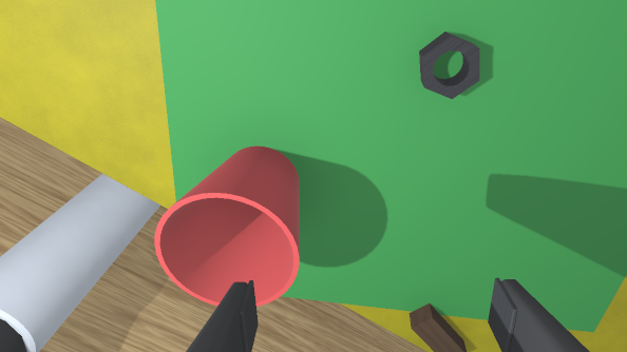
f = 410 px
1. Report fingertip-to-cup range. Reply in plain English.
The gap is 18.0cm.
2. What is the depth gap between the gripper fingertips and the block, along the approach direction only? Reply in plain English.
The block: 16.0cm.
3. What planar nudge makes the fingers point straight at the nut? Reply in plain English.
Move 6.3cm to the right and 4.5cm up.
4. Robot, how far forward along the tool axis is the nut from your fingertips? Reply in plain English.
14.7cm or so.
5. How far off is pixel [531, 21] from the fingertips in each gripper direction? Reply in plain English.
10.2cm to the right, 7.6cm up and 15.4cm forward, gripper frame.
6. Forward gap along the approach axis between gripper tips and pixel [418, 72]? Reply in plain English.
Pixel [418, 72] is 16.0cm ahead.
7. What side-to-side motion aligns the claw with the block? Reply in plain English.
7.2cm to the right, roughly.
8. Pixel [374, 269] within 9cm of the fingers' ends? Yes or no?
no
